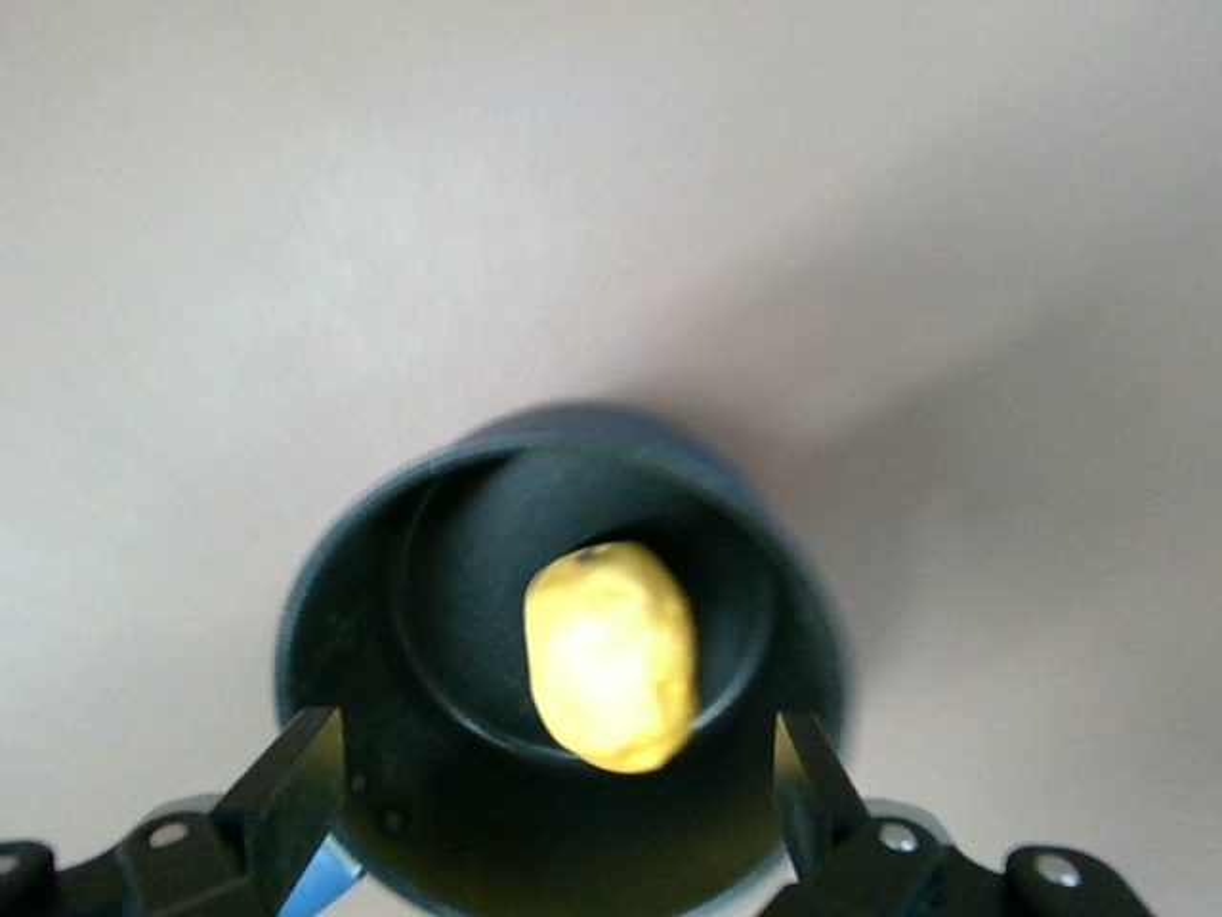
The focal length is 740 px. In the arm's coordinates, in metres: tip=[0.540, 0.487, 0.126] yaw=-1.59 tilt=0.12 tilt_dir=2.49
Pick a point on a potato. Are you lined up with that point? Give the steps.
Potato: pixel (611, 656)
Spot straight below the gripper: (599, 587)
Gap right in the image: about 0.004 m
Gap up in the image: about -0.021 m
Image right, in the arm's axes = (cos(yaw), sin(yaw)) = (cos(-1.59), sin(-1.59)) = (-0.019, -1.000)
Image up, in the arm's axes = (-sin(yaw), cos(yaw)) = (1.000, -0.019)
Move = gap right * image right + gap up * image up = 0.004 * (-0.019, -1.000) + (-0.021) * (1.000, -0.019) = (-0.021, -0.004) m
Goal = tip + move = (0.540, 0.487) + (-0.021, -0.004) = (0.519, 0.483) m
Distance to move = sqrt((-0.021)^2 + (-0.004)^2) = 0.021 m
Lined up (within 0.02 m)? 0.021 >= 0.02, so no
